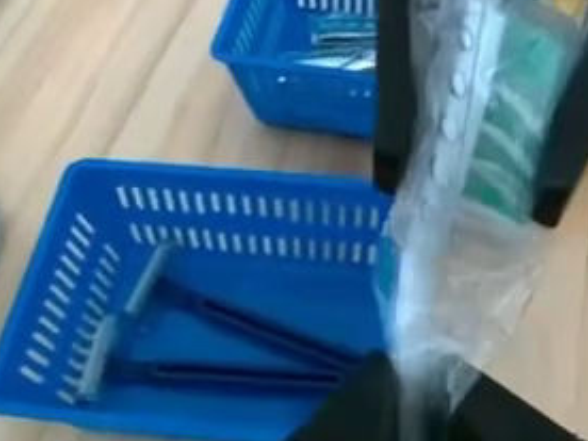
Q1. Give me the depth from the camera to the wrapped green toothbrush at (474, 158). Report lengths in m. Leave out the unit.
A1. 0.094

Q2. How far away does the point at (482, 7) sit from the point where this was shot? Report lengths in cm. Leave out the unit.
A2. 9.5

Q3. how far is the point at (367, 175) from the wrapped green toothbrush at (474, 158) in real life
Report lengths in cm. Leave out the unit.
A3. 26.8

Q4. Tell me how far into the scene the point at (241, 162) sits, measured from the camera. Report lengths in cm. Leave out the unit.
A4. 37.2

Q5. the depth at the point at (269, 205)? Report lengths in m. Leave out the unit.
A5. 0.303

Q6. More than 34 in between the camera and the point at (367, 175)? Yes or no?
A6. No.

